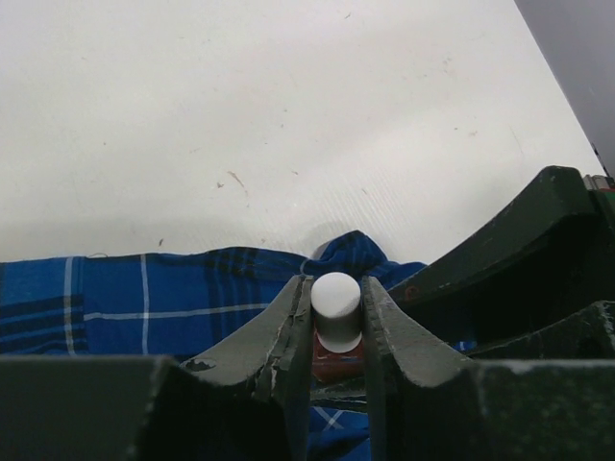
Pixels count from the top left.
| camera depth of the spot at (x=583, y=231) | 122 mm |
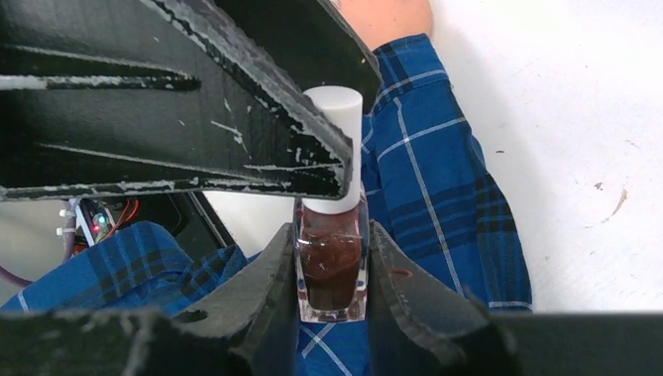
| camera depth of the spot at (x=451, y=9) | 375 mm |
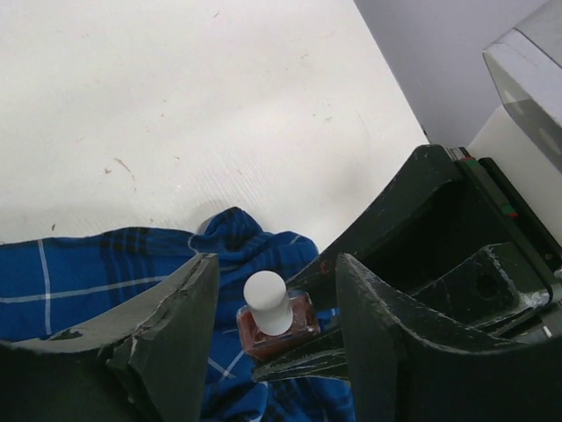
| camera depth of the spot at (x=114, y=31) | 387 mm |
